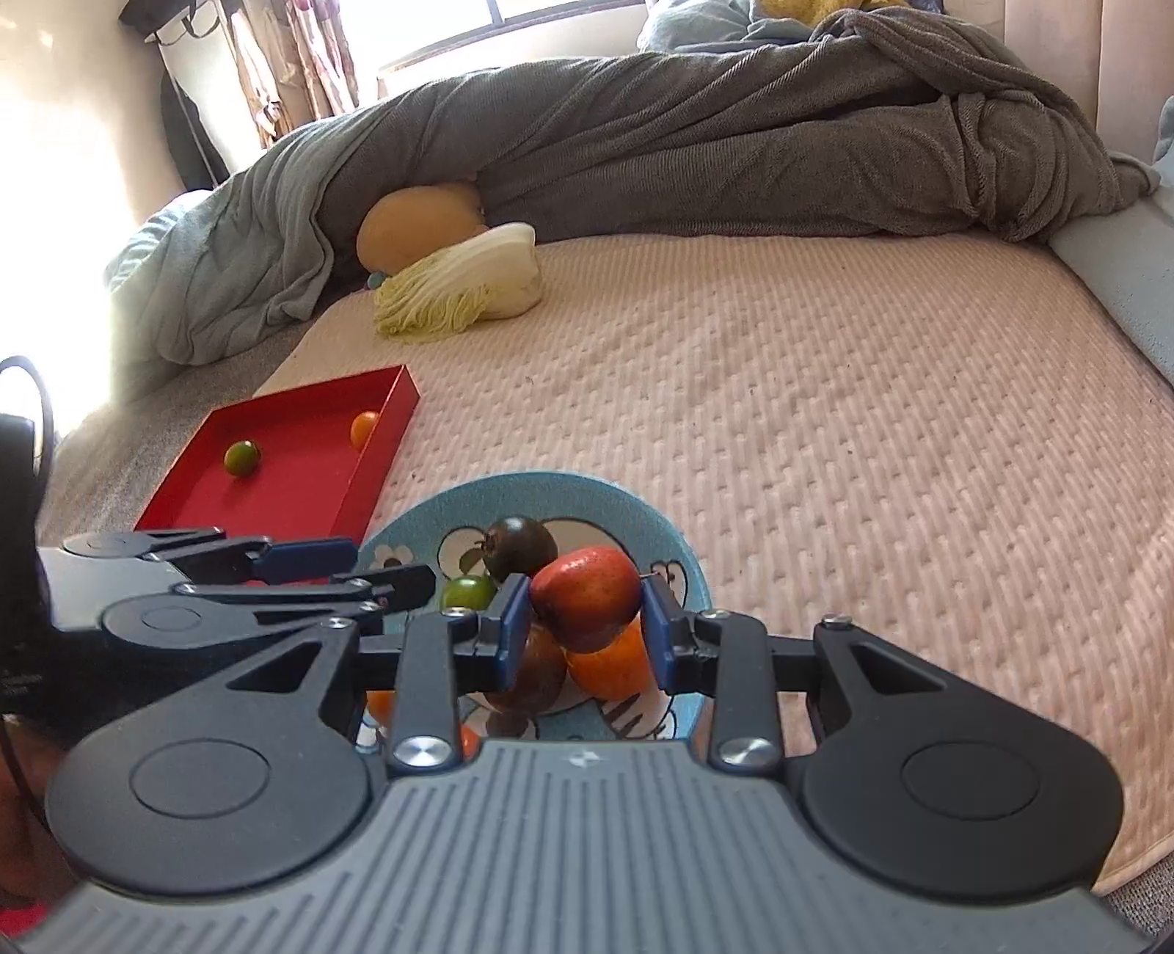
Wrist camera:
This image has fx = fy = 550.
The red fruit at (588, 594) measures 2.7 centimetres across.
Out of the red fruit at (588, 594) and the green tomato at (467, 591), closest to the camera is the red fruit.
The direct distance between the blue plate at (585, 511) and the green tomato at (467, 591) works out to 7.4 centimetres.
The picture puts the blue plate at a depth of 28.6 centimetres.
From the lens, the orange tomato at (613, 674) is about 20.9 centimetres away.
